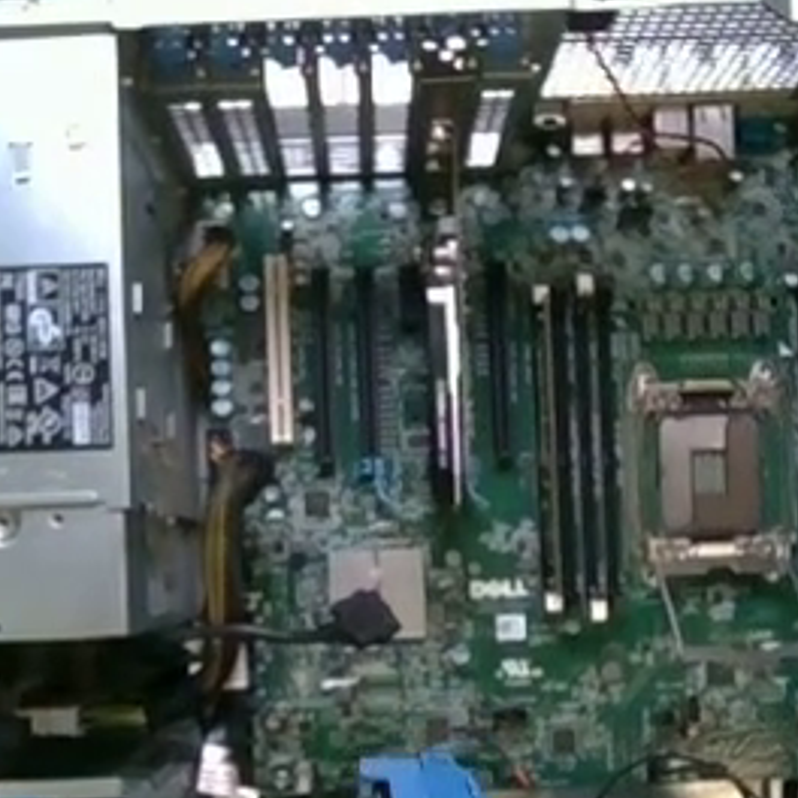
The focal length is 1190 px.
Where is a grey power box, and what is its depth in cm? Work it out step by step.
Location: (58, 460)
Edges: (32, 37), (71, 640)
Size in the image = √((71 - 32)² + (640 - 37)²) = 604 px
Physical size ≈ 20.9 cm
Distance from the camera = focal length · physical size / size in the image = 1190 · 20.9 / 604 = 41.2 cm
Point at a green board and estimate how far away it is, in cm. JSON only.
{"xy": [705, 666], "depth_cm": 55.4}
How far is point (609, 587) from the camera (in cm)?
54.8
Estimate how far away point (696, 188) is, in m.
0.55
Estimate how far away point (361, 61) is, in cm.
43.8
